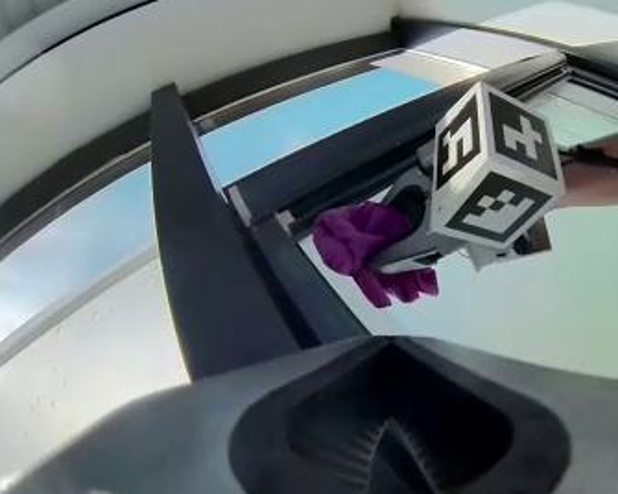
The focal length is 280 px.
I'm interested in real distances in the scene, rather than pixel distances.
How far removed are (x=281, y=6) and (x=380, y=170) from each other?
76.5 centimetres

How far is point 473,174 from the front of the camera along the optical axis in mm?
129

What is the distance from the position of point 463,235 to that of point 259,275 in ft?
0.506

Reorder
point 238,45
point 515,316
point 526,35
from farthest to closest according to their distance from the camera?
point 238,45 > point 526,35 > point 515,316

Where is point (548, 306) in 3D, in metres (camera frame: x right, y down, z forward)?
(0.255, 0.079, 0.235)

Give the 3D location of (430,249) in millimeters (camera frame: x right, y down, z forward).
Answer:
(96, 4, 209)

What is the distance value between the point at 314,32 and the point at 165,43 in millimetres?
475

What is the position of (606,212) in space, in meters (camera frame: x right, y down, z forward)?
(0.431, -0.032, 0.262)

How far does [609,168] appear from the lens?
115mm

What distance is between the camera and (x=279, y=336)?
0.612ft

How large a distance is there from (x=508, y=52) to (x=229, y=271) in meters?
0.892

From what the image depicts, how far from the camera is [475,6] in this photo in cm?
55.9

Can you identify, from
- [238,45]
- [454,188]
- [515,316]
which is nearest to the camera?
[454,188]

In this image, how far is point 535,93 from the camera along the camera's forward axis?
1.229 feet

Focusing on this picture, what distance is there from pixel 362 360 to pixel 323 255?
0.191 m

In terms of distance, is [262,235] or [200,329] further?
[262,235]

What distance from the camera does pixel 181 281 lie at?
239 millimetres

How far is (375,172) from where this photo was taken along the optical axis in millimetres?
318

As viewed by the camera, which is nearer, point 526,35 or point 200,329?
point 200,329

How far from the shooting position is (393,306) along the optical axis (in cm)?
29.4

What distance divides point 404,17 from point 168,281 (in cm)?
118.3

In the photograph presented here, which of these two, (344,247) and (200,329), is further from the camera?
(344,247)

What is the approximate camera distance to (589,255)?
24.4 centimetres
